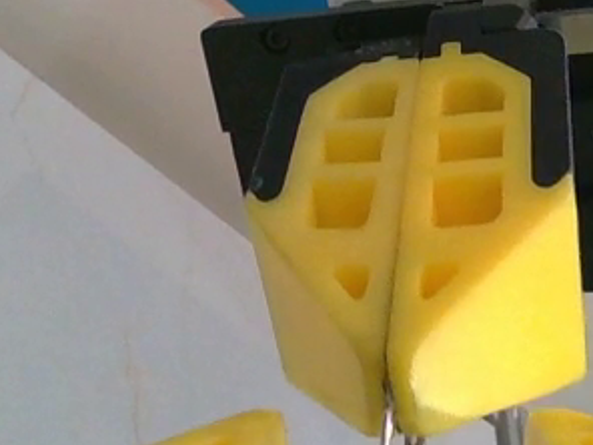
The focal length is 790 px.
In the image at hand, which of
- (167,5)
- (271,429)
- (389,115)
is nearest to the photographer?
(271,429)

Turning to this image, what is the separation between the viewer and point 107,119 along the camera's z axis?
716 mm

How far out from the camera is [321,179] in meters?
0.123

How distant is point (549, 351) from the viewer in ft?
0.366

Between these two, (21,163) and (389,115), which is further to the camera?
(21,163)

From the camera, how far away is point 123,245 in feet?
1.846

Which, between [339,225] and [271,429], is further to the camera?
[339,225]

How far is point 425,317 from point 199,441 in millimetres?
31

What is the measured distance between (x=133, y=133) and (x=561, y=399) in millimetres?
493

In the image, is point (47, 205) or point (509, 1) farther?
point (47, 205)

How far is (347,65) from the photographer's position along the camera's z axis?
0.143 metres

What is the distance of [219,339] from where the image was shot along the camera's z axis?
0.562m

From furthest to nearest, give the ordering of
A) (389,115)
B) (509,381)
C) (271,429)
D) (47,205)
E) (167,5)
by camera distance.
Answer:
(167,5) > (47,205) > (389,115) > (509,381) > (271,429)

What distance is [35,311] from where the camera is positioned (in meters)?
0.474

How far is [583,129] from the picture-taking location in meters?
0.159

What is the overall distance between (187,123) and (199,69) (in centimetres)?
5.2

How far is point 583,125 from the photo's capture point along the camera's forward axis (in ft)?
0.521

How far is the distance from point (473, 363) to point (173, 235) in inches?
20.46

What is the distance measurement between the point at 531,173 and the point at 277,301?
0.141 feet

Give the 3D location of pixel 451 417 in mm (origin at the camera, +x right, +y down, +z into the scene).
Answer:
(20, 25, 104)

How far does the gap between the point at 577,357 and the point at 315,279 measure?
0.137ft

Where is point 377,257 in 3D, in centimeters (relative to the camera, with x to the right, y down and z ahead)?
(1.1, 0.5, 10.9)

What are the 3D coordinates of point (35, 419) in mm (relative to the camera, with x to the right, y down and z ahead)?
(-130, 98, 424)
